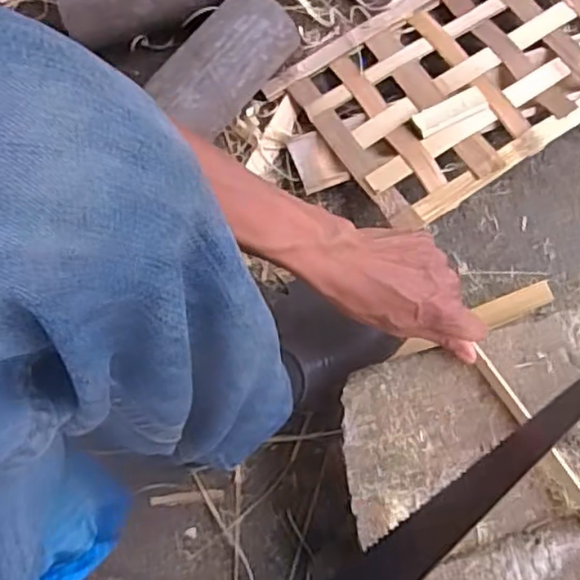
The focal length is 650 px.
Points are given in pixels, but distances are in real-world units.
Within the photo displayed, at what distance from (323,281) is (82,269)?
285mm

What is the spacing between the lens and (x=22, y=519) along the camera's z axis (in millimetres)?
272

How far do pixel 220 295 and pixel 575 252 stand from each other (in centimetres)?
45.8

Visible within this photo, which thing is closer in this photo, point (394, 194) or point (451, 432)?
point (451, 432)

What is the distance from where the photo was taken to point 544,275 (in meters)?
0.61

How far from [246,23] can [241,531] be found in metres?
0.46

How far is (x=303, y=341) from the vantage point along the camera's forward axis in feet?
1.83

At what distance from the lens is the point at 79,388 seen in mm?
198

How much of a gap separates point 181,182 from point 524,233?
19.55 inches

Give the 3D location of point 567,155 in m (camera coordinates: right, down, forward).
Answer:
(0.285, -0.138, 0.625)

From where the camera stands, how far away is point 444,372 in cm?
51.1

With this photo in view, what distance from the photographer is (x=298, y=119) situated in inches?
26.23

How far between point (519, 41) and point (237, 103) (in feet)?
0.96

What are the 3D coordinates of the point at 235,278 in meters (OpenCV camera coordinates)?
(-0.020, -0.006, 0.265)

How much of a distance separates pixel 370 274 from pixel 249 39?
0.929 ft

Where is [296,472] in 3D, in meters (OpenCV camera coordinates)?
(0.010, 0.160, 0.605)

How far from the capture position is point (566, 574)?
0.47 meters

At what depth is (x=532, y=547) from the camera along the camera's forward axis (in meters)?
0.48

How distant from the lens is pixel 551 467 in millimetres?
496

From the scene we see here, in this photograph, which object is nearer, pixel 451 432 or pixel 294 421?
pixel 451 432
